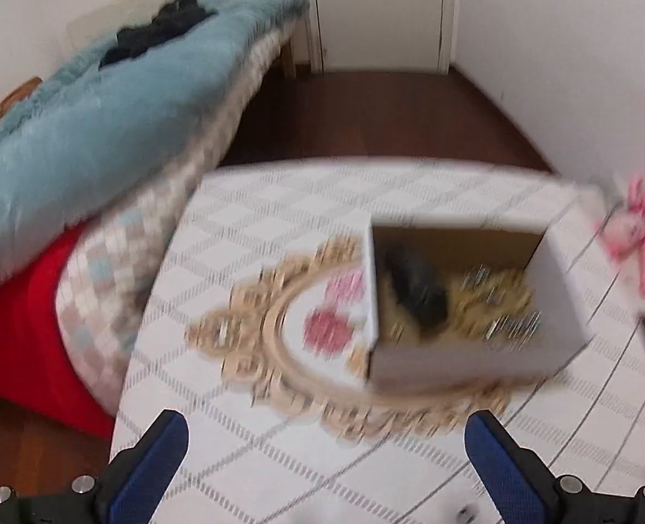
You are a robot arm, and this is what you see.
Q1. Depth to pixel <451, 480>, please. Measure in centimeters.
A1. 20.0

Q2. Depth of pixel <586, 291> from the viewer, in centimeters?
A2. 29.8

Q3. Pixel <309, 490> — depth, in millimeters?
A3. 206

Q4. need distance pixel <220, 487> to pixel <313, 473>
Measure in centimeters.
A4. 7.5

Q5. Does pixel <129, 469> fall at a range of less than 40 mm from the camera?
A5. nope

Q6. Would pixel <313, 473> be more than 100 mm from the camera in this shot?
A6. yep

